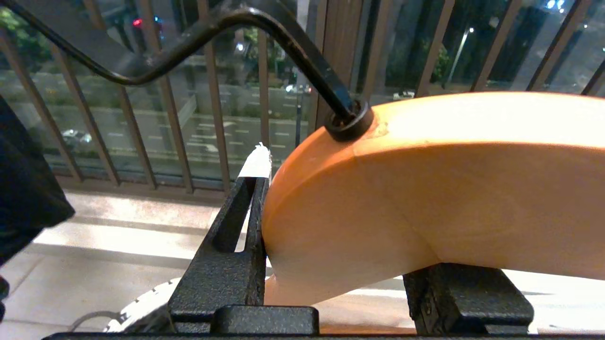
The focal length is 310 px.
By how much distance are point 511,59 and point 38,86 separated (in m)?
1.224

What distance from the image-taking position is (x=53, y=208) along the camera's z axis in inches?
21.72

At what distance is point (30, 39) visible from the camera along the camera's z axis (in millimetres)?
751

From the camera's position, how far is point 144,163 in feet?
3.177

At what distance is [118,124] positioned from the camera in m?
0.904

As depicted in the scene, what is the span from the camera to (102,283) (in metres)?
1.107

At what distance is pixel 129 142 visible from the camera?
3.102ft

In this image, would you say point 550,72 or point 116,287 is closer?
point 550,72

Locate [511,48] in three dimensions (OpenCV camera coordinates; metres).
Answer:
(0.464, -0.273, 0.681)

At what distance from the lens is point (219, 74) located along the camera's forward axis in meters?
0.782

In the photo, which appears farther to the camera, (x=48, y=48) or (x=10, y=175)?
(x=48, y=48)

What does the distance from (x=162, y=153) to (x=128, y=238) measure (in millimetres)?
369

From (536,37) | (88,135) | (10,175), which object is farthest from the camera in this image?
(88,135)

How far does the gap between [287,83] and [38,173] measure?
0.545 meters

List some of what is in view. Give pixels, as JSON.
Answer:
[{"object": "black metal hook", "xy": [264, 23]}, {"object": "wooden hanger", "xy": [449, 188]}]

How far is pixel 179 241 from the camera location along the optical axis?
108.9cm

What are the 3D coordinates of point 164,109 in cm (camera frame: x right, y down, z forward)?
(-40.1, -17.2, 86.2)

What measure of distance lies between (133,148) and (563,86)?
1.204 metres
